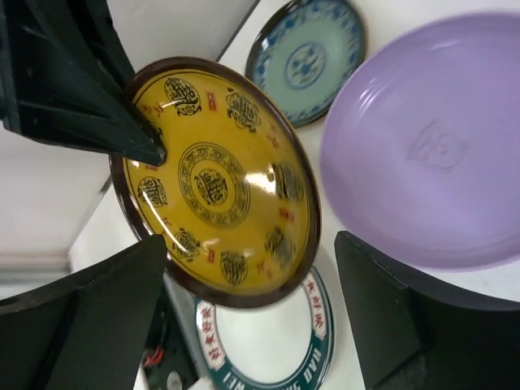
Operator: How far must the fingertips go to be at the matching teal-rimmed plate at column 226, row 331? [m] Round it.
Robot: 0.26
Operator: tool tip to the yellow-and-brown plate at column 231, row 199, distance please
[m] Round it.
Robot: 0.05
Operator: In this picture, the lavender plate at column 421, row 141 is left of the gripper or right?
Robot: right
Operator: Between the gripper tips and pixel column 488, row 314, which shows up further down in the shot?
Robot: pixel column 488, row 314
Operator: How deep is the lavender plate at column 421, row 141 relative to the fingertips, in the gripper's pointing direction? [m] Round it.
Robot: 0.13
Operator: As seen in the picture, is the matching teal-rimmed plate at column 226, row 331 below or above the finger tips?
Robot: below
